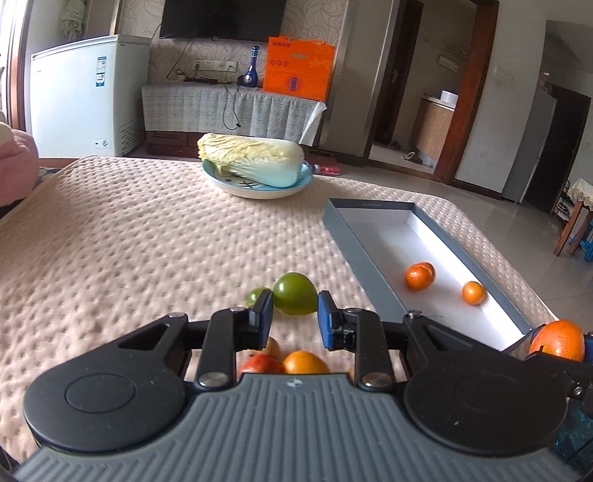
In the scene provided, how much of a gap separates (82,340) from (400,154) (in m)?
3.332

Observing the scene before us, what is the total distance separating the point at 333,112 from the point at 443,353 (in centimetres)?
219.7

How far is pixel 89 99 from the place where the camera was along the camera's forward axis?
4.028ft

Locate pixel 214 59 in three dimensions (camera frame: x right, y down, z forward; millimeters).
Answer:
(-617, -1314, 1750)

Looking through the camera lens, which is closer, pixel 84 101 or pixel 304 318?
pixel 304 318

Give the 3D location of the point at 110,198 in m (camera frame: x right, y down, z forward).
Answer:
(-0.303, -0.056, 0.379)

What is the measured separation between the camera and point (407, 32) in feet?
8.359

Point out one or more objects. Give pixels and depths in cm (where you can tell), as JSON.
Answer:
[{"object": "blue-rimmed plate", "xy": [256, 187]}, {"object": "quilted bench cover", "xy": [129, 241], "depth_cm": 30.9}, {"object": "green fruit", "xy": [294, 292], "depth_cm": 15.1}, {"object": "cabbage", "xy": [252, 159], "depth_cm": 45.6}]

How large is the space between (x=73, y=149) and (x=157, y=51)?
3.261 ft

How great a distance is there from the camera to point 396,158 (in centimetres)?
281.1

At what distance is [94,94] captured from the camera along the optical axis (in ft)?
4.002

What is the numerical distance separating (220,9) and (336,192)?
1.897 metres

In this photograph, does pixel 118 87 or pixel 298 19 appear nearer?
pixel 118 87

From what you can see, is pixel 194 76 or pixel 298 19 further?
pixel 194 76

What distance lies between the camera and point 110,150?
56.94 inches

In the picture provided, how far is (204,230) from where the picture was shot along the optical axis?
36.2 cm

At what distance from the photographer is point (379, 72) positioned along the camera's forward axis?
184.2 cm

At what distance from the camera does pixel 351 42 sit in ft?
5.622
